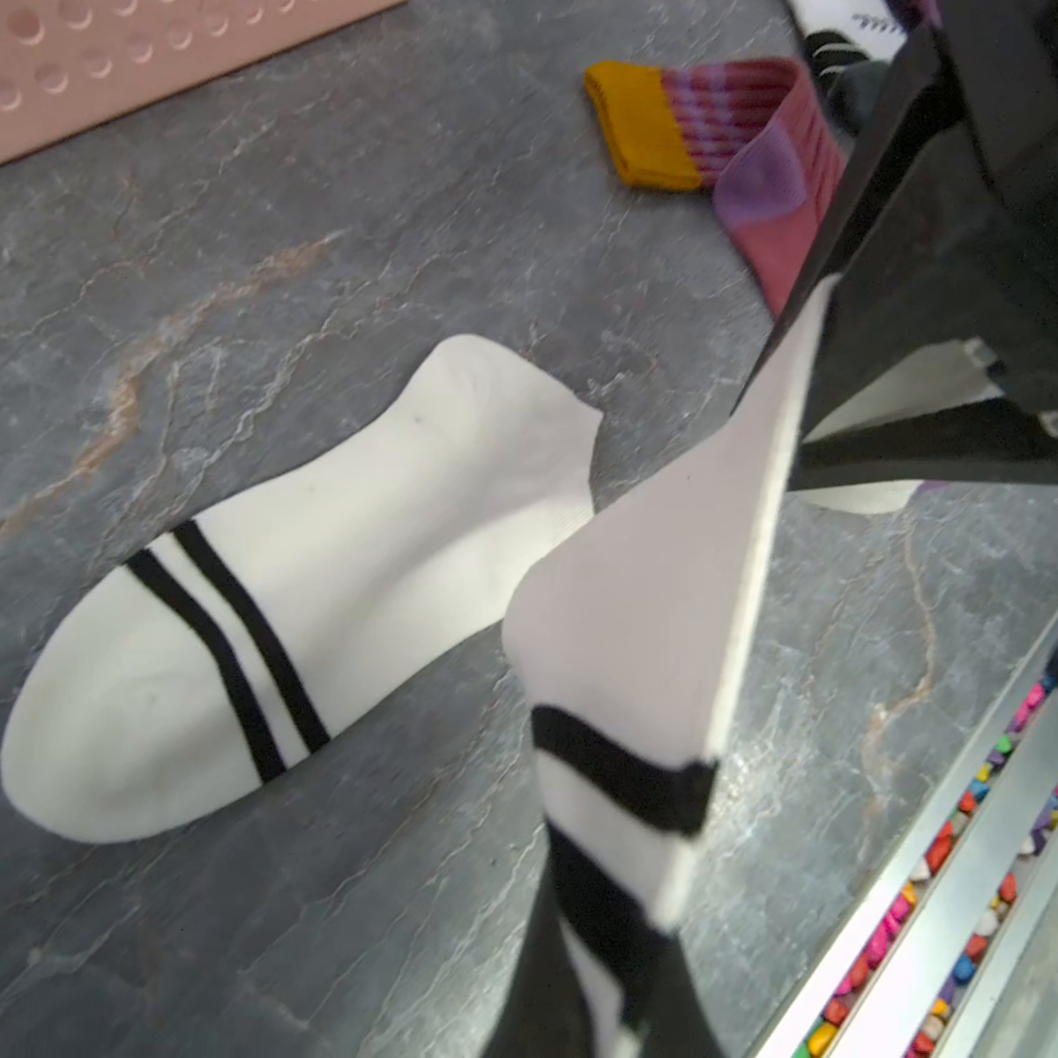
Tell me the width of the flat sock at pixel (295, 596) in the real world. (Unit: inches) Around 3.1in across.
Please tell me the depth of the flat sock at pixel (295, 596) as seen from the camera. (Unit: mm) Depth: 186mm.
